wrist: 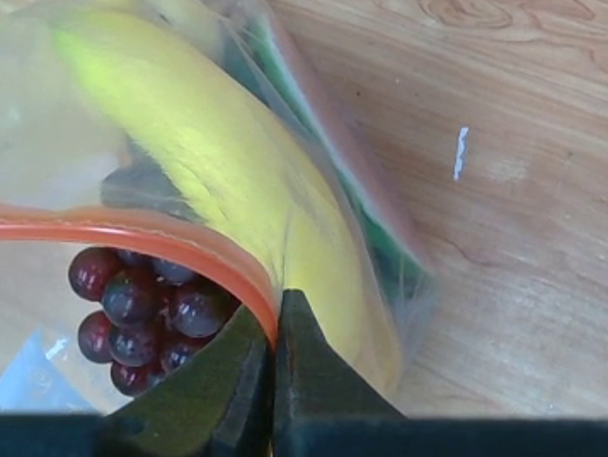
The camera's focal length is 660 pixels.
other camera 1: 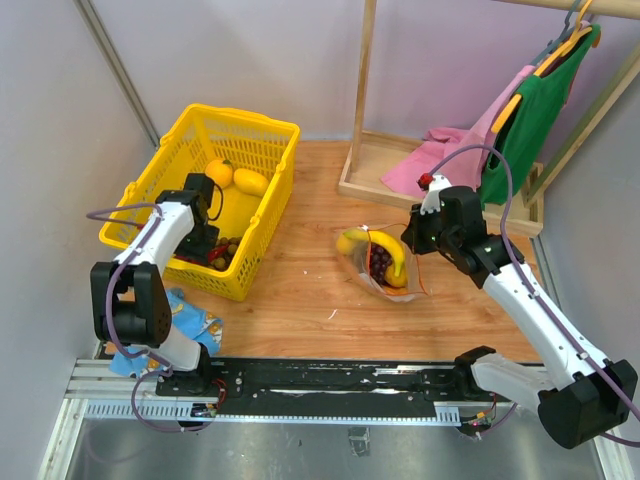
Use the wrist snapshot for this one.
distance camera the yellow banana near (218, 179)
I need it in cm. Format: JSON {"estimate_cm": 18.5}
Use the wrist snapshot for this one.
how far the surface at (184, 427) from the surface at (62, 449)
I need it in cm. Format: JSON {"estimate_cm": 4.4}
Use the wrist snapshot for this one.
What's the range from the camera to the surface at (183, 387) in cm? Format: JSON {"estimate_cm": 9.0}
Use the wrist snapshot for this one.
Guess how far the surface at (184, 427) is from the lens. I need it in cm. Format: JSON {"estimate_cm": 7.5}
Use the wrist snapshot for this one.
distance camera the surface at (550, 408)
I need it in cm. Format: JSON {"estimate_cm": 31.2}
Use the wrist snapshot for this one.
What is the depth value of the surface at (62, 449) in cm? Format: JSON {"estimate_cm": 3.3}
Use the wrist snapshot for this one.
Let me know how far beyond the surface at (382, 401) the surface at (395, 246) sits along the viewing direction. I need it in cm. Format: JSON {"estimate_cm": 23.3}
